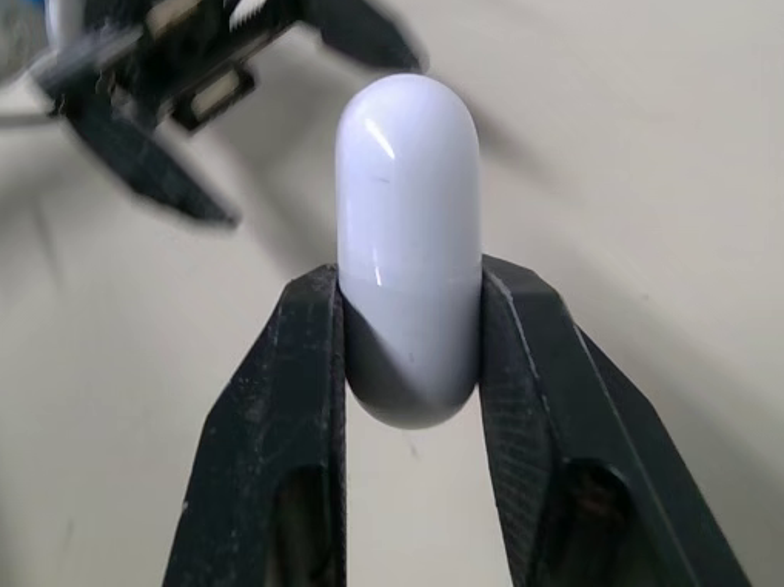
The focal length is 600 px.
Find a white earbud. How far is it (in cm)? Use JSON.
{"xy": [408, 147], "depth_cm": 8.2}
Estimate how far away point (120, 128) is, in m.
0.201
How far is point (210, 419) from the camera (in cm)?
6.5
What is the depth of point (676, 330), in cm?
17.7
